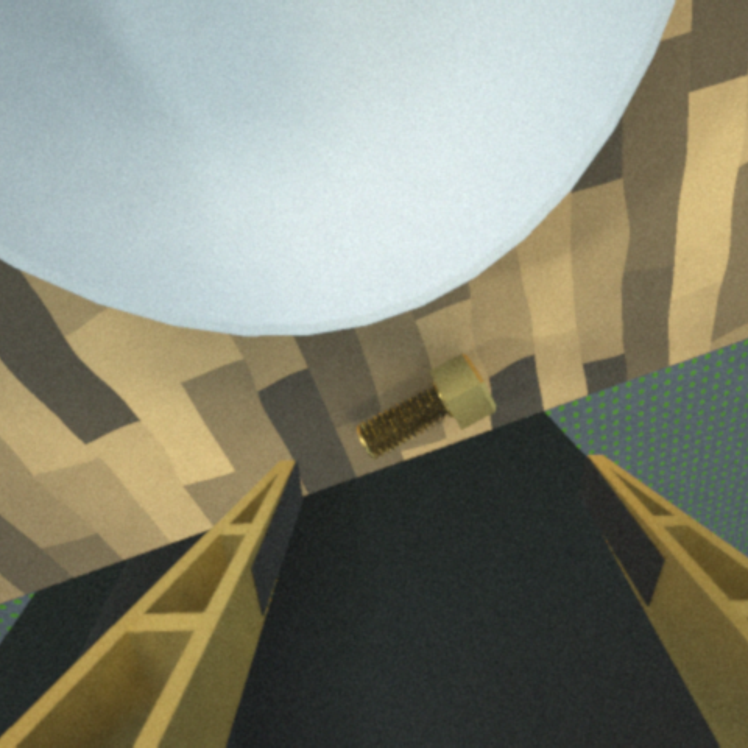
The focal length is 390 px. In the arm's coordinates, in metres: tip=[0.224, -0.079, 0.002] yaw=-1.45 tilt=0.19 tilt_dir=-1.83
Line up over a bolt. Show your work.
Bolt: at (421, 412)
Spot straight below the gripper: (403, 378)
Gap right in the picture: about 0.003 m
Gap up in the picture: about -0.005 m
Picture right, in the arm's axes = (cos(yaw), sin(yaw)) = (cos(-1.45), sin(-1.45)) = (0.121, -0.993)
Picture up, in the arm's axes = (-sin(yaw), cos(yaw)) = (0.993, 0.121)
Move = gap right * picture right + gap up * picture up = 0.003 * (0.121, -0.993) + (-0.005) * (0.993, 0.121) = (-0.005, -0.004) m
Goal = tip + move = (0.224, -0.079) + (-0.005, -0.004) = (0.219, -0.083) m
Length of the move = sqrt((-0.005)^2 + (-0.004)^2) = 0.006 m
Lined up before the move (within 0.02 m)? 0.006 < 0.02, so yes
